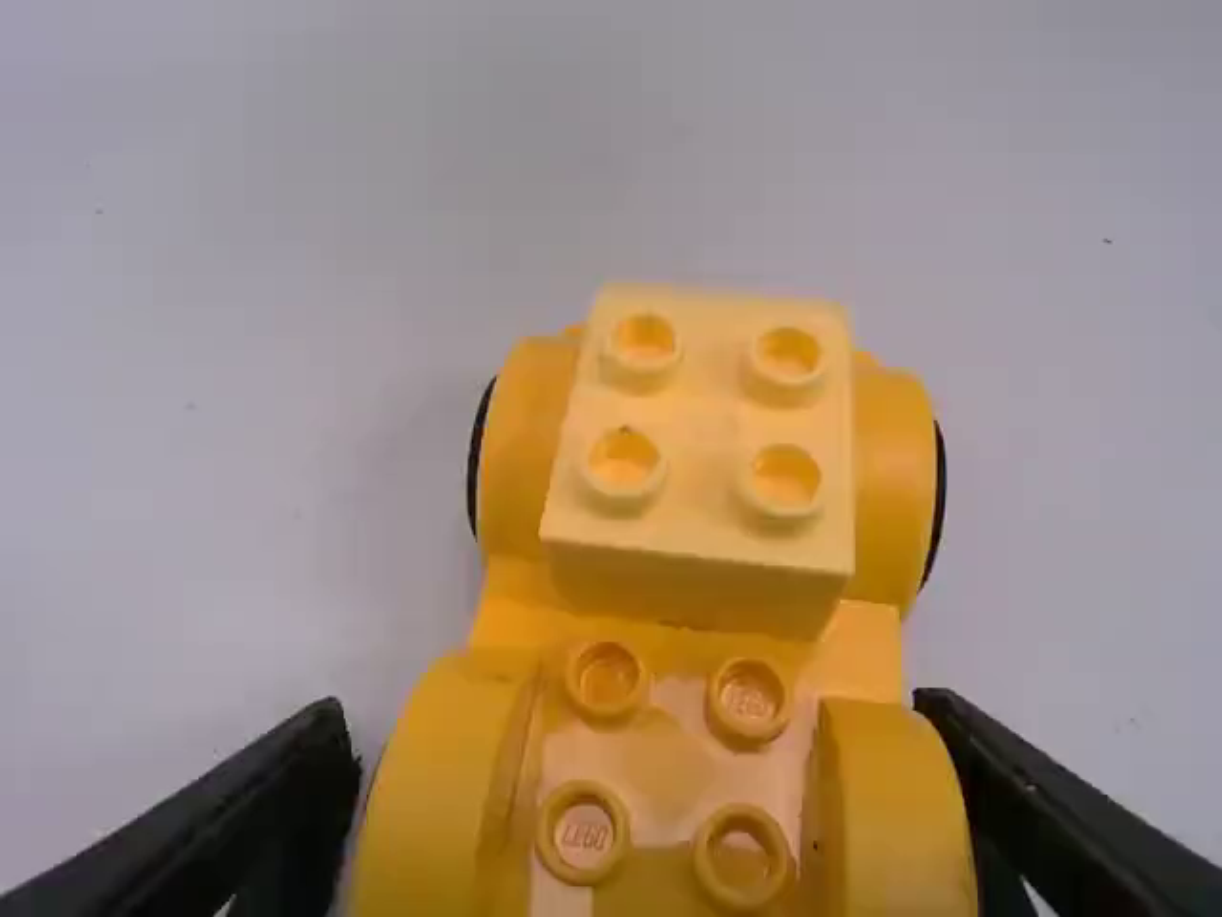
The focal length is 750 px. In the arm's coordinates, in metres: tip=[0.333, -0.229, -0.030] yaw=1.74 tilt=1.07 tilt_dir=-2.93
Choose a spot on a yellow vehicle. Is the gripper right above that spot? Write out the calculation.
Yellow vehicle: pixel (695, 575)
Where the gripper would land: (631, 736)
Gap right in the picture ≈ 0.009 m
Gap up in the picture ≈ 0.009 m
Picture right, in the arm's axes = (cos(yaw), sin(yaw)) = (cos(1.74), sin(1.74)) = (-0.168, 0.986)
Picture up, in the arm's axes = (-sin(yaw), cos(yaw)) = (-0.986, -0.168)
Move = gap right · picture right + gap up · picture up = 0.009 · (-0.168, 0.986) + 0.009 · (-0.986, -0.168) = (-0.010, 0.007) m
New position = tip + move = (0.333, -0.229) + (-0.010, 0.007) = (0.323, -0.222) m
Distance to move = √((-0.010)² + 0.007²) = 0.012 m
Lined up (within 0.02 m)? 0.012 < 0.02, so yes
